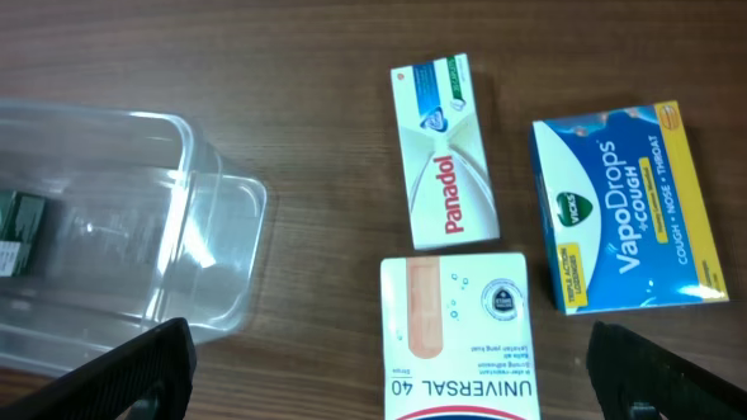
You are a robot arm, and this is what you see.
Is the gripper more to the left than the container at 142,260 is? (yes/no) Answer: No
Distance of the white box at 452,206 from the lens? Answer: That's 24.9 centimetres.
How far into the scene is the container at 142,260, counting from the camera? Answer: Somewhere near 30.1 centimetres.
How far is the fingertip position from the green box at 20,204? Answer: Roughly 35.8 centimetres.
side-to-side offset of the white box at 452,206 from fingertips Answer: Roughly 2.9 centimetres to the right for the white box at 452,206.
